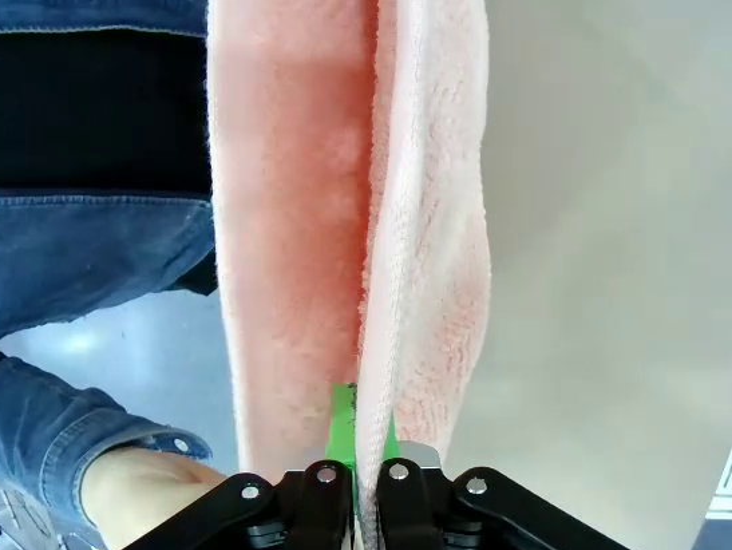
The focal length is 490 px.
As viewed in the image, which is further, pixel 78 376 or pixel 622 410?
pixel 78 376

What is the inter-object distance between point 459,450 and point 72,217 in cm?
46.6

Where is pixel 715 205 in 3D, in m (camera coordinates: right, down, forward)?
(0.339, -0.069, 0.384)

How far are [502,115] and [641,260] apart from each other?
19.7 centimetres

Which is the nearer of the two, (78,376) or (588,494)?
(588,494)

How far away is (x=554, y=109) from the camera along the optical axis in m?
0.426

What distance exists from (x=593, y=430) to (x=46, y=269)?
0.556 m

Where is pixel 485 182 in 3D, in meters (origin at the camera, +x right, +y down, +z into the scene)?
(0.118, -0.091, 0.465)

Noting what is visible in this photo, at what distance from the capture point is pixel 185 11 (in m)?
0.406

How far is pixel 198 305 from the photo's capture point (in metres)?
1.768

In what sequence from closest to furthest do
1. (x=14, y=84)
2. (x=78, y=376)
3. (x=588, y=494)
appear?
1. (x=14, y=84)
2. (x=588, y=494)
3. (x=78, y=376)

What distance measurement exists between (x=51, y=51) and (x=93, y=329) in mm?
2107

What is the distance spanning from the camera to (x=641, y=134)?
39.9cm

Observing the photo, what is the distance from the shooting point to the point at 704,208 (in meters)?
0.388

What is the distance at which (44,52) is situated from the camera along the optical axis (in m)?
0.294

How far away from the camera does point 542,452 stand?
1.622ft

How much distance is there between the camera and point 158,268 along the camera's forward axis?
0.474m

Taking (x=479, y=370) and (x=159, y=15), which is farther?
(x=479, y=370)

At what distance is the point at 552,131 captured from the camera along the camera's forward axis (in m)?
0.431

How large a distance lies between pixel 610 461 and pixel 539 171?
0.325 m

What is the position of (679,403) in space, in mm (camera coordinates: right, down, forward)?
(333, 135, 429)

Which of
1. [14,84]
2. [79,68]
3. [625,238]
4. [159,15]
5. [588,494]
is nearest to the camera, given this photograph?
[14,84]

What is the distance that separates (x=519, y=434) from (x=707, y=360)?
0.729 feet
